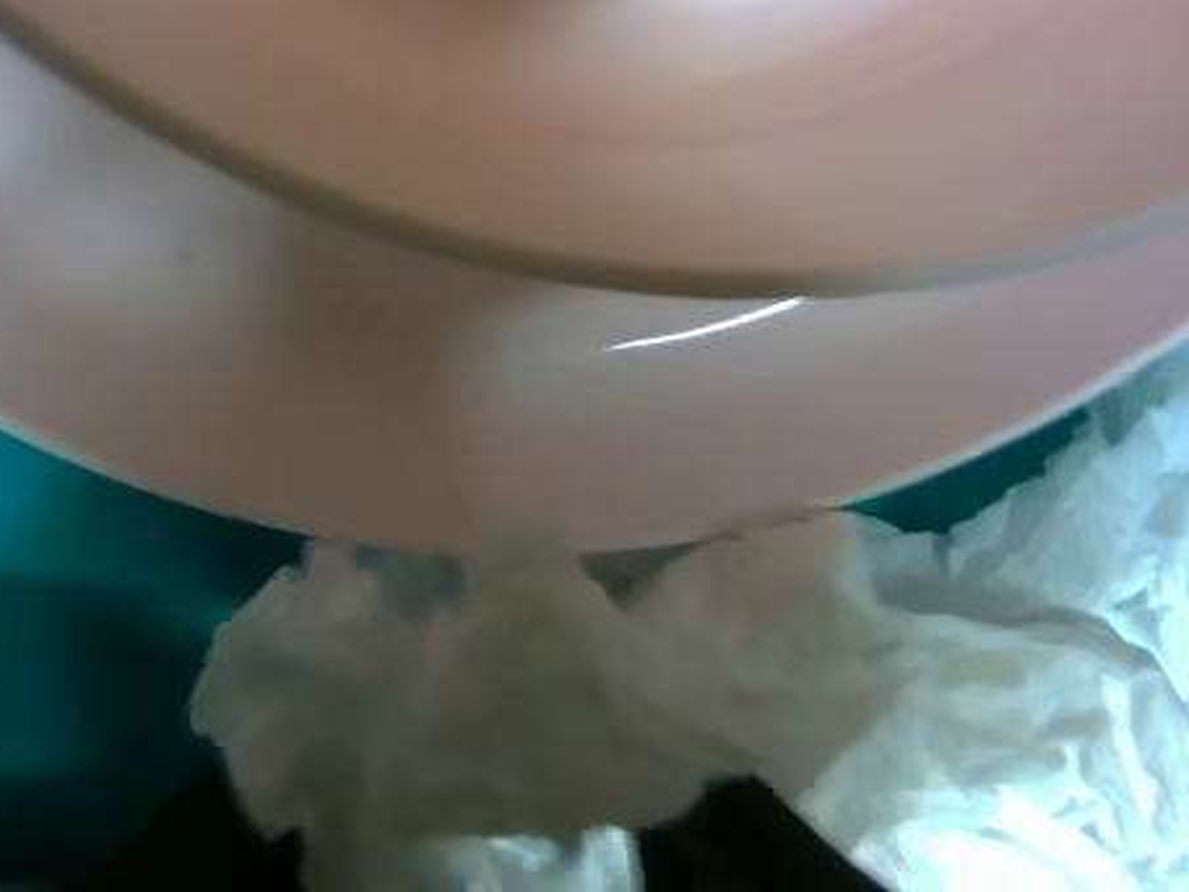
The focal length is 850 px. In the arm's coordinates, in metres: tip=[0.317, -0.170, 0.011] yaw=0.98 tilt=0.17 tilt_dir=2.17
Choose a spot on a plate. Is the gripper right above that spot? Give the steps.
Plate: at (344, 388)
Where the gripper would land: (475, 725)
Error right in the image ≈ -0.013 m
Error up in the image ≈ 0.039 m
Image right, in the arm's axes = (cos(yaw), sin(yaw)) = (cos(0.98), sin(0.98)) = (0.557, 0.830)
Image up, in the arm's axes = (-sin(yaw), cos(yaw)) = (-0.830, 0.557)
Move = error right × image right + error up × image up = -0.013 × (0.557, 0.830) + 0.039 × (-0.830, 0.557) = (-0.040, 0.011) m
Target = tip + move = (0.317, -0.170) + (-0.040, 0.011) = (0.277, -0.159) m
Distance to move = √((-0.040)² + 0.011²) = 0.041 m
Lined up (within 0.02 m)? 0.041 ≥ 0.02, so no
